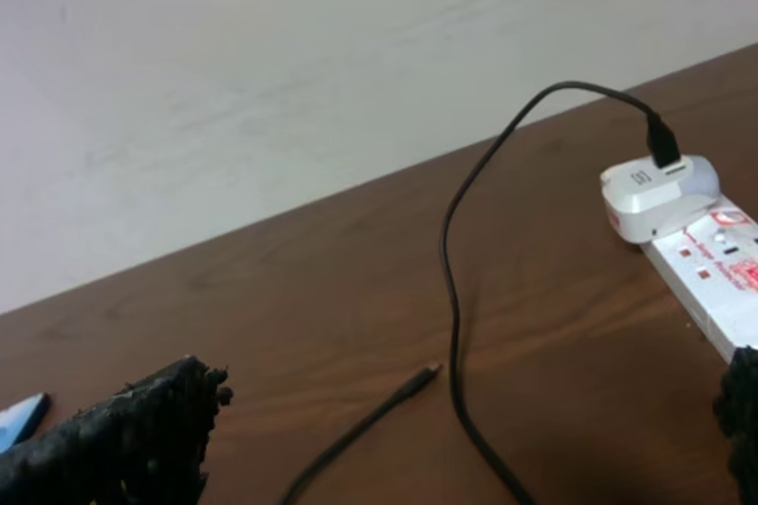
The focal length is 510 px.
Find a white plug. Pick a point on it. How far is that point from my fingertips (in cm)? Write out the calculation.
Where the fingertips would meet: pixel (455, 407), depth: about 9.5 cm
White plug: pixel (658, 199), depth: about 33.1 cm
Ahead = object depth - fingertip depth = 33.1 - 9.5 = 23.6 cm
Right of the fingertips: about 13.1 cm
Down from the fingertips: about -4.8 cm
Distance = sqrt(ahead^2 + right^2 + down^2) = sqrt(23.6^2 + 13.1^2 + (-4.8)^2) = 27.4 cm
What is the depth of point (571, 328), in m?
0.32
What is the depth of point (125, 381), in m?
0.47
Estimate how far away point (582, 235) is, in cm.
39.7
